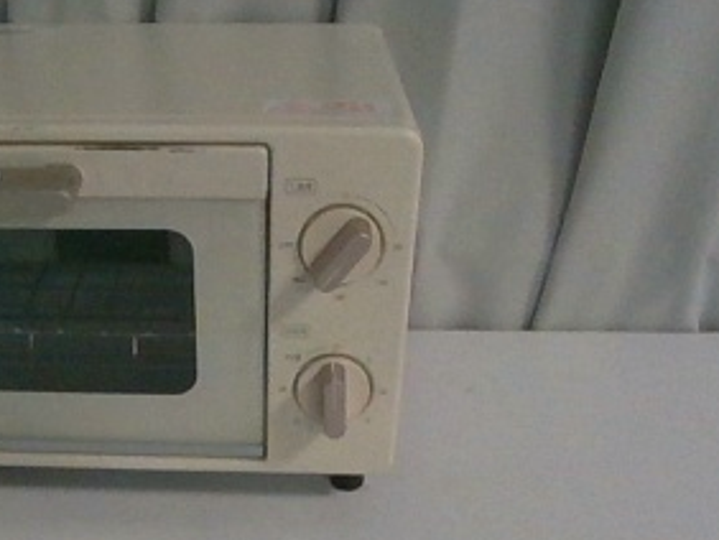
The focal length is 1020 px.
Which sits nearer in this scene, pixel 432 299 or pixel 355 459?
pixel 355 459

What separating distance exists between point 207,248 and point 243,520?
0.507 ft

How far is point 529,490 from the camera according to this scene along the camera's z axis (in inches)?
22.03

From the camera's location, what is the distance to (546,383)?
2.194ft

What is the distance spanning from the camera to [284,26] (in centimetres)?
56.2

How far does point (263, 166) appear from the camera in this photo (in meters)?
0.410

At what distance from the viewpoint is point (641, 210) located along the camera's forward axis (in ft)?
2.015

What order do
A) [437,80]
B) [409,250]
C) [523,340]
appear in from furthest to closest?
[523,340] > [437,80] > [409,250]

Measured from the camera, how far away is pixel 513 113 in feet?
1.923

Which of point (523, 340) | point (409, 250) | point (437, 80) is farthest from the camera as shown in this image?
point (523, 340)

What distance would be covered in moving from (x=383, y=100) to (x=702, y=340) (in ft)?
1.130

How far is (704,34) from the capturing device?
0.577 m

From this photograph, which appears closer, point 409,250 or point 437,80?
point 409,250

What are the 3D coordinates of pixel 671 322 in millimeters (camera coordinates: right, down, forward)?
(183, 33, 644)

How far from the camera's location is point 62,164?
0.401 metres

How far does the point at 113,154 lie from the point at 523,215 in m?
0.286

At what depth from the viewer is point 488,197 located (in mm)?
605

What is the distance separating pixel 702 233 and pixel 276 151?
0.300m

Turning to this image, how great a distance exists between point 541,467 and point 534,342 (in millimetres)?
123

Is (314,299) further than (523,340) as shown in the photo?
No

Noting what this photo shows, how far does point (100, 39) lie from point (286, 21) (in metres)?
0.099

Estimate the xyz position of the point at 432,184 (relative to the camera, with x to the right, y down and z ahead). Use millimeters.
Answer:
(39, -47, 600)

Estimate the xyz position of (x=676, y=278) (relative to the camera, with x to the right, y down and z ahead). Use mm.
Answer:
(181, 7, 629)
